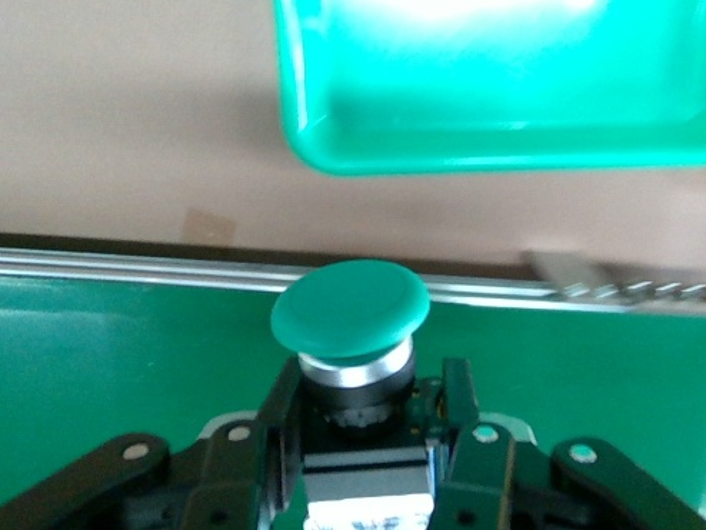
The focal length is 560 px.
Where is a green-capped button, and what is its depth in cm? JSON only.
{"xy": [353, 309], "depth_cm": 13.1}
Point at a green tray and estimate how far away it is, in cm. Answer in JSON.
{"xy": [493, 6], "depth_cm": 29.6}
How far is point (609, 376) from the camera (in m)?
0.280
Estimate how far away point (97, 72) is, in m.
0.298
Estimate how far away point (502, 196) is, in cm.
32.4
